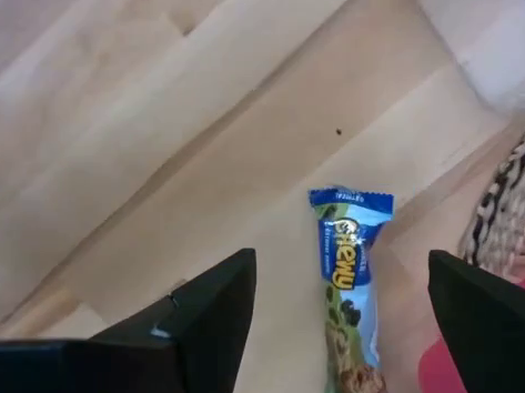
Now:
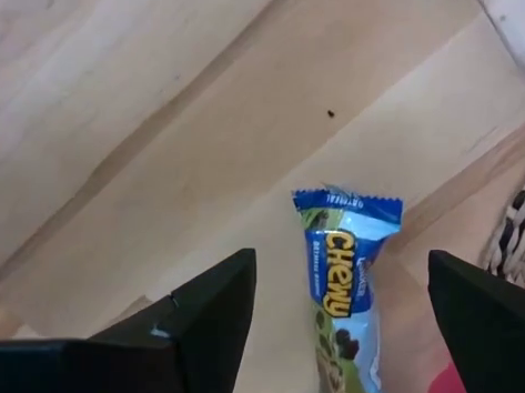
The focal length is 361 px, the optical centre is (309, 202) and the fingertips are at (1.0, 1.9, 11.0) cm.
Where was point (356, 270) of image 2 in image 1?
[358, 249]
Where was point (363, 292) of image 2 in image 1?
[364, 268]
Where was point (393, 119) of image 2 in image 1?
[385, 136]
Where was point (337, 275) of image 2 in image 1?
[344, 254]
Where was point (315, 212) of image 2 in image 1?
[326, 207]
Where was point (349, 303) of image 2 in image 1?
[353, 277]
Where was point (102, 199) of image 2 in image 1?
[158, 196]
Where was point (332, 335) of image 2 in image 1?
[339, 306]
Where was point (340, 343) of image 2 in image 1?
[345, 312]
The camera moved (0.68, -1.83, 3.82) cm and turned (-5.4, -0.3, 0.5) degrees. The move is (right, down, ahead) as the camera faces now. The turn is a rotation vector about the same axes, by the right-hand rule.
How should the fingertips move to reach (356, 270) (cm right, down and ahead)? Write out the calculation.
Match in image 1: (358, 249)
Lens distortion: small
Corrected for the turn = (358, 249) rotated by (5.4, 0.3, -0.5) degrees = (360, 214)
Parallax in y = 214 − 270 = -56 px
Pixels from centre = 214 − 202 = 12 px
Depth = (focal length × move down − pixels from centre × move ahead) ÷ parallax = (361 × (-1.83) − 12 × 3.82) ÷ (-56) = (-660.63 − 45.84) ÷ (-56) = -706.47 ÷ (-56) = 12.6 cm
Right of the camera = (x − centre x) × depth ÷ focal length = (356 − 309) × 12.6 ÷ 361 = 1.6 cm
Down from the camera = (y − centre y) × depth ÷ focal length = (270 − 202) × 12.6 ÷ 361 = 2.4 cm
From the fingertips = (right, down, depth) − fingertips = (1.6, 2.4, 12.6) − (1.0, 1.9, 11.0) = (0.6, 0.5, 1.6) cm
If I closed now, would that point be between the fingertips? maybe
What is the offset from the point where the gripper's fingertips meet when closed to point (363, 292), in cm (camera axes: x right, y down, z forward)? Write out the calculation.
Match in image 1: (364, 268)
Lens distortion: small
Corrected for the turn = (364, 268) rotated by (5.4, 0.3, -0.5) degrees = (366, 233)
Parallax in y = 233 − 292 = -59 px
Pixels from centre = 233 − 202 = 31 px
Depth = (focal length × move down − pixels from centre × move ahead) ÷ parallax = (361 × (-1.83) − 31 × 3.82) ÷ (-59) = (-660.63 − 118.42) ÷ (-59) = -779.05 ÷ (-59) = 13.2 cm
Right of the camera = (x − centre x) × depth ÷ focal length = (363 − 309) × 13.2 ÷ 361 = 2.0 cm
Down from the camera = (y − centre y) × depth ÷ focal length = (292 − 202) × 13.2 ÷ 361 = 3.3 cm
From the fingertips = (right, down, depth) − fingertips = (2.0, 3.3, 13.2) − (1.0, 1.9, 11.0) = (1.0, 1.4, 2.2) cm
If I closed now, would that point be between the fingertips? no
